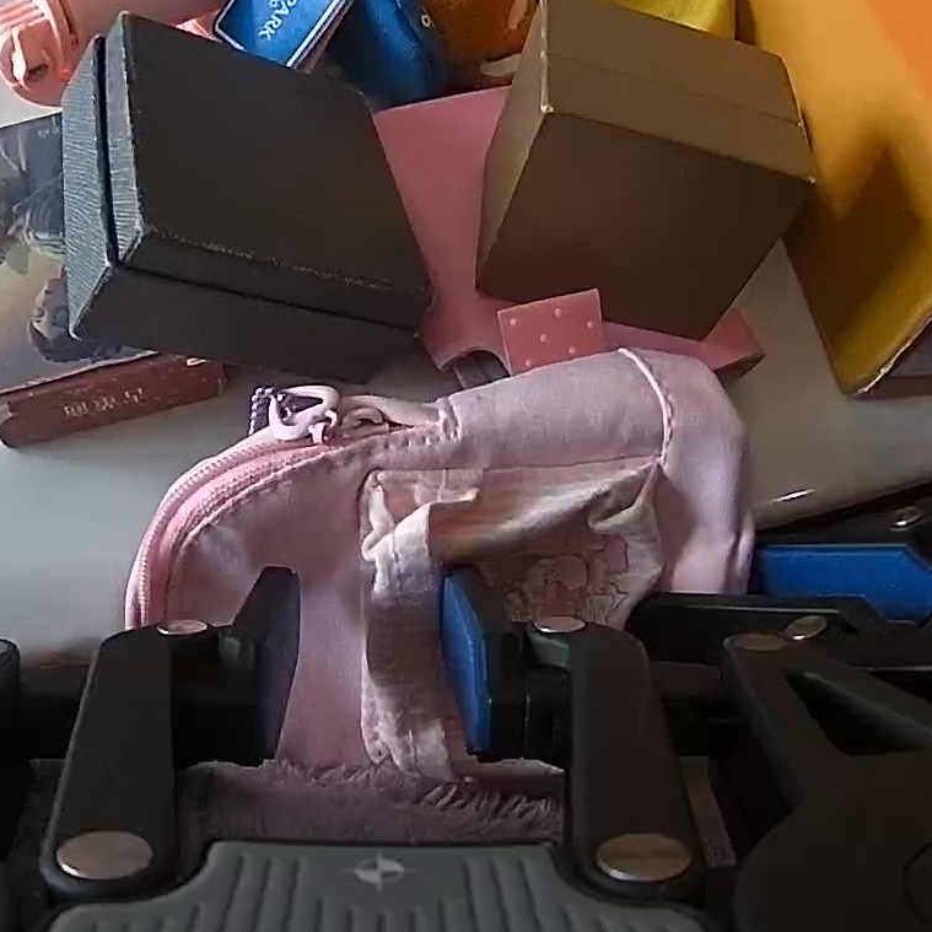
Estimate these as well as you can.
> Of the right or left border of the picture, which does the book sit nearer to?
left
> If the arm reached for the image centre instead of the tan box at x=634, y=177, which way would it need to shift to reach the tan box at x=634, y=177, left or right?
right
> If the photo is rotated 180 degrees, on which side of the pink fabric pouch does the book appear, right or left?
right
> Which way, left or right, should you tell someone standing behind the camera and facing the same way to turn so the tan box at x=634, y=177 is straight ahead?
right
> Does hugging the left side of the frame give less or more clearance from the black box at x=241, y=189 than hugging the right side?
less
